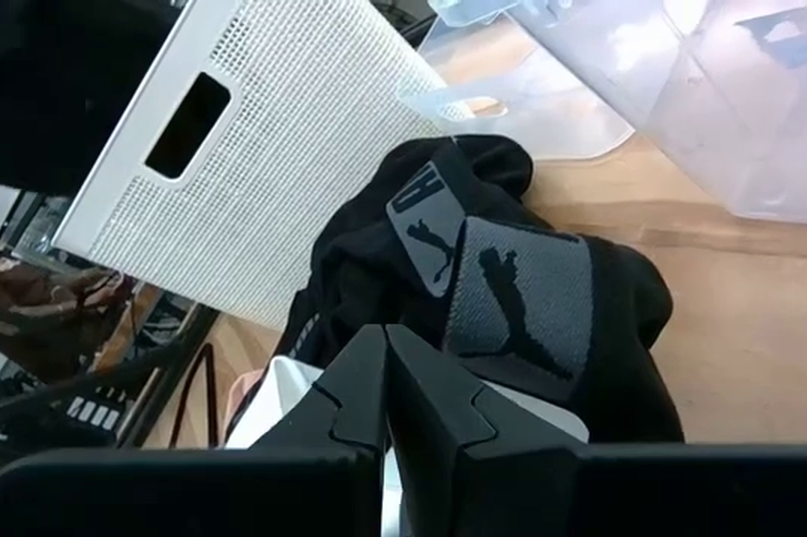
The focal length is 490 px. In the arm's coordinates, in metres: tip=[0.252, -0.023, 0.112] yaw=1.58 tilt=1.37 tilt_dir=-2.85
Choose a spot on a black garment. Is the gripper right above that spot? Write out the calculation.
Black garment: at (500, 285)
Where the gripper would land: (689, 504)
Offset right in the picture: about 0.023 m (measured in the arm's xy plane; from this camera angle, the point appears left of the landing spot)
Offset up in the picture: about 0.010 m
Picture right, in the arm's axes = (cos(yaw), sin(yaw)) = (cos(1.58), sin(1.58)) = (-0.009, 1.000)
Picture up, in the arm's axes = (-sin(yaw), cos(yaw)) = (-1.000, -0.009)
Move = offset right * picture right + offset up * picture up = 0.023 * (-0.009, 1.000) + 0.010 * (-1.000, -0.009) = (-0.010, 0.023) m
Goal = tip + move = (0.252, -0.023) + (-0.010, 0.023) = (0.242, 0.000) m
Length of the move = sqrt((-0.010)^2 + 0.023^2) = 0.025 m
Lined up (within 0.02 m)? 0.025 >= 0.02, so no
